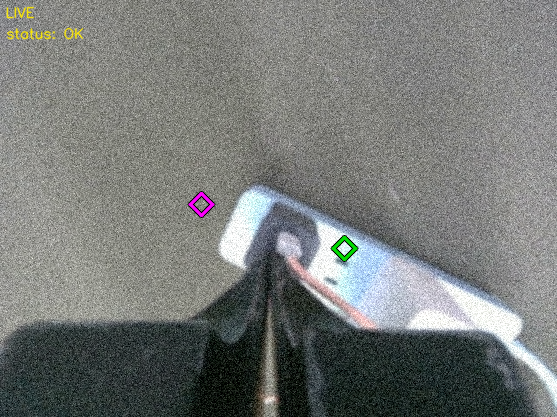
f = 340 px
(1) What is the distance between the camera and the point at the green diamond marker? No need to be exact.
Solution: 19 cm.
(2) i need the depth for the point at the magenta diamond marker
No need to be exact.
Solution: 21 cm.
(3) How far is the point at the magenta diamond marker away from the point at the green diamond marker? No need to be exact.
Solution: 9 cm.
